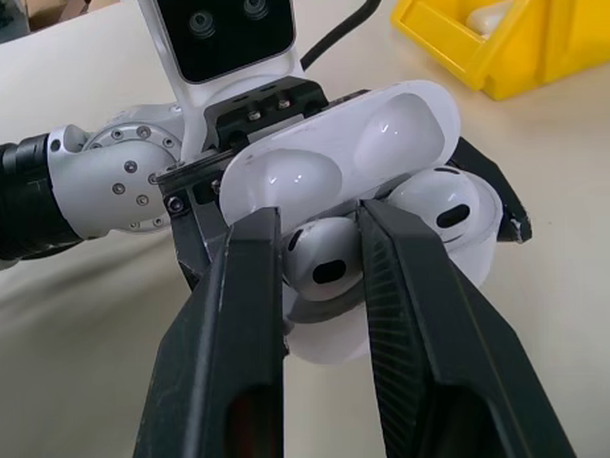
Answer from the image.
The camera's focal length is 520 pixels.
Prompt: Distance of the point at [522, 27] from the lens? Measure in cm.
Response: I'd say 31.7 centimeters.

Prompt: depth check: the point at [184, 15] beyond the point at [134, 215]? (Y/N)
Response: N

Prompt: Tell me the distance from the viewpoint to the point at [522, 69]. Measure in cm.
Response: It's roughly 33.9 centimeters from the lens.

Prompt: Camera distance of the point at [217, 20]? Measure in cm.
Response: About 16.1 centimeters from the camera.

